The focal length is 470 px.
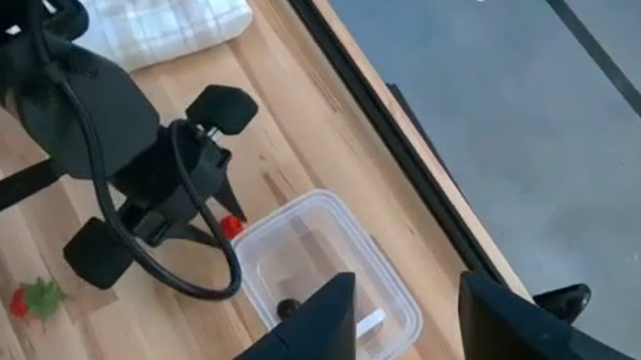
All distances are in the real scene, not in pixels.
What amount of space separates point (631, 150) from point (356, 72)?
151.3cm

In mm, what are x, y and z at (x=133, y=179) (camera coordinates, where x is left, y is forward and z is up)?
(133, 351, 0)

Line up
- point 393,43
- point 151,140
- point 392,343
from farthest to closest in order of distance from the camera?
point 393,43
point 392,343
point 151,140

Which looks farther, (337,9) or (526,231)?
(337,9)

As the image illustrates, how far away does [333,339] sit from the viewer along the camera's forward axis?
0.230ft

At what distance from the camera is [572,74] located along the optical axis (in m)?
1.75

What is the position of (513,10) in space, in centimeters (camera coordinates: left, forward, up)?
(-78.4, 187.1, 68.7)

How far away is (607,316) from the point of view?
135.9 centimetres

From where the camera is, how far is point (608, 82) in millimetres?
1747

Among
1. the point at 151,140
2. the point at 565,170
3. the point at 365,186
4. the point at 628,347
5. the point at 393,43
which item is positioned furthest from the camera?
the point at 393,43

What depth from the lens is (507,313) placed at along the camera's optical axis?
0.08 m

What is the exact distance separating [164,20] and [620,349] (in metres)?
1.50

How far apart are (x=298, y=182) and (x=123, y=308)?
0.22 metres

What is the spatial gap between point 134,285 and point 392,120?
13.12 inches

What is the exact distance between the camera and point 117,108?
292mm

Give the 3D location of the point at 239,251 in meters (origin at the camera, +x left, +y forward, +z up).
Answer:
(0.082, 0.490, -0.074)

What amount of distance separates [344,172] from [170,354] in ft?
0.85

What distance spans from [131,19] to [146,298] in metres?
0.32

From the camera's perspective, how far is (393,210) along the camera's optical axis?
1.708 ft

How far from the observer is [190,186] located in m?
0.36

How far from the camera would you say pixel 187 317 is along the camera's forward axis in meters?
0.46

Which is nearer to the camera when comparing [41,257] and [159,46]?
[41,257]

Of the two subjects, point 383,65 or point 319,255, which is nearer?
point 319,255
